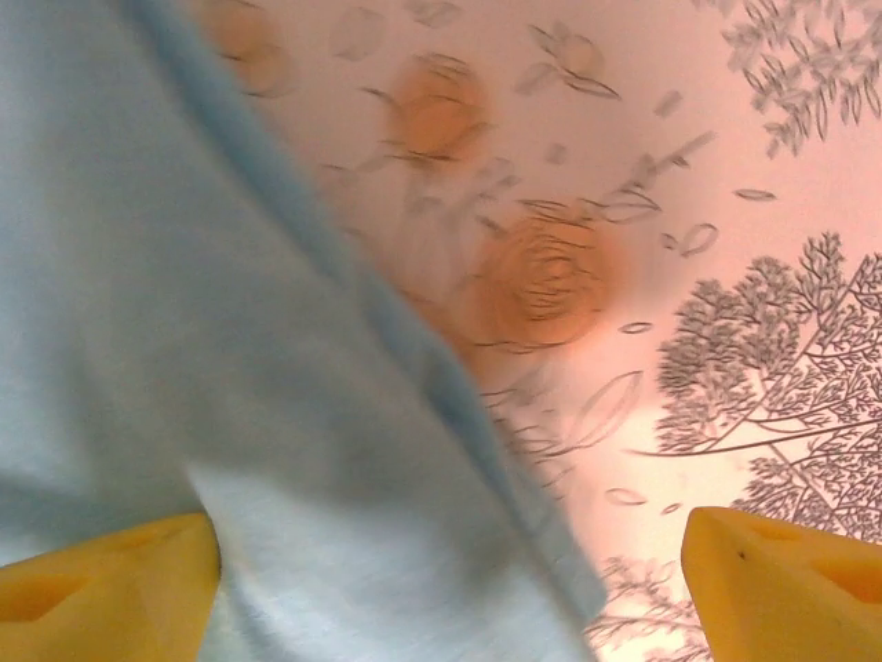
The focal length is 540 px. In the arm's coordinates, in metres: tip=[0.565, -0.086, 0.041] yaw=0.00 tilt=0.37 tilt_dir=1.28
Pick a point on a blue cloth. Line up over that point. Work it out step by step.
Blue cloth: pixel (207, 345)
Spot straight below the gripper: (447, 518)
Gap right in the image ≈ -0.041 m
Gap up in the image ≈ 0.034 m
Image right, in the arm's axes = (cos(yaw), sin(yaw)) = (cos(0.00), sin(0.00)) = (1.000, 0.000)
Image up, in the arm's axes = (-sin(yaw), cos(yaw)) = (0.000, 1.000)
Move = gap right × image right + gap up × image up = -0.041 × (1.000, 0.000) + 0.034 × (0.000, 1.000) = (-0.041, 0.034) m
Goal = tip + move = (0.565, -0.086) + (-0.041, 0.034) = (0.524, -0.052) m
Length of the move = √((-0.041)² + 0.034²) = 0.053 m
Lined up before moving (within 0.02 m)? 0.053 ≥ 0.02, so no
